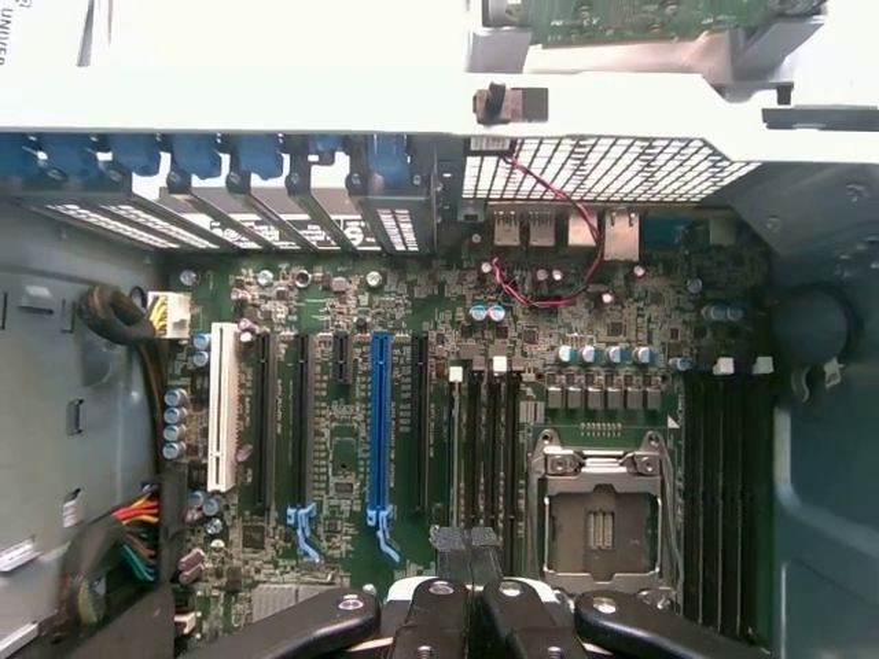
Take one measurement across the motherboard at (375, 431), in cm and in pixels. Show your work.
Actual size ≈ 27.4 cm
Edge pixels: (166, 450), (686, 404)
Apparent size = √((686 − 166)² + (450 − 404)²) = 522 px
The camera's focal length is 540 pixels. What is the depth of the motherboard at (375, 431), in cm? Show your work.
Depth = focal length × actual size / apparent size = 540 × 27.4 / 522 = 28.3 cm
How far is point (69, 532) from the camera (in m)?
0.226
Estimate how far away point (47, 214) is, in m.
0.204
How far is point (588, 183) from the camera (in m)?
0.226
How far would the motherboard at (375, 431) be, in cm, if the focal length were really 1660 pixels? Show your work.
Depth = focal length × actual size / apparent size = 1660 × 27.4 / 522 = 87.1 cm
